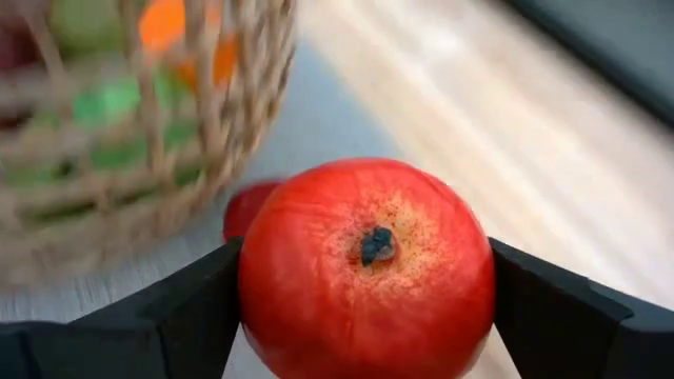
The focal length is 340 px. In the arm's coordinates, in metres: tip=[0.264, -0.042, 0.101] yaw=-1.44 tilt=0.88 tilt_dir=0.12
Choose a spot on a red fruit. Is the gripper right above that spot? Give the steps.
Red fruit: at (369, 299)
Going straight down, the gripper lands at: (369, 249)
Error right in the picture ≈ -0.004 m
Error up in the picture ≈ -0.021 m
Picture right, in the arm's axes = (cos(yaw), sin(yaw)) = (cos(-1.44), sin(-1.44)) = (0.130, -0.991)
Picture up, in the arm's axes = (-sin(yaw), cos(yaw)) = (0.991, 0.130)
Move = error right × picture right + error up × picture up = -0.004 × (0.130, -0.991) + (-0.021) × (0.991, 0.130) = (-0.021, 0.001) m
Goal = tip + move = (0.264, -0.042) + (-0.021, 0.001) = (0.243, -0.041) m
Length of the move = √((-0.021)² + 0.001²) = 0.021 m
Lined up (within 0.02 m)? 0.021 ≥ 0.02, so no
